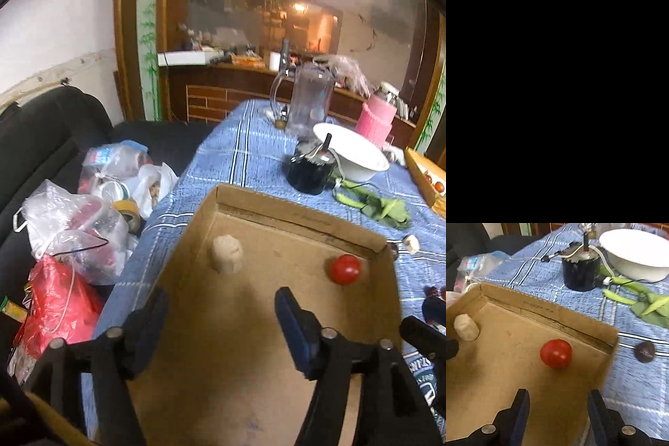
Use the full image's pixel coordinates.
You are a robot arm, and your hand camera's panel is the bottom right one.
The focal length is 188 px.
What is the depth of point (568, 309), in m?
0.193
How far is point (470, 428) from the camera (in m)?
0.159
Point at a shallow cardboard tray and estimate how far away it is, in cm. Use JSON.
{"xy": [527, 308], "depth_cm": 23.1}
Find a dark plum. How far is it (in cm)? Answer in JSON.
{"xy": [644, 352], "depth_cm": 18.5}
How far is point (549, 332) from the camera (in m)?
0.224
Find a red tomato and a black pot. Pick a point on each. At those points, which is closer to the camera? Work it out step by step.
Red tomato: pixel (556, 353), depth ≈ 18.1 cm
Black pot: pixel (581, 272), depth ≈ 24.5 cm
Compare the depths: 18.1 < 24.5
Closer to the camera: red tomato
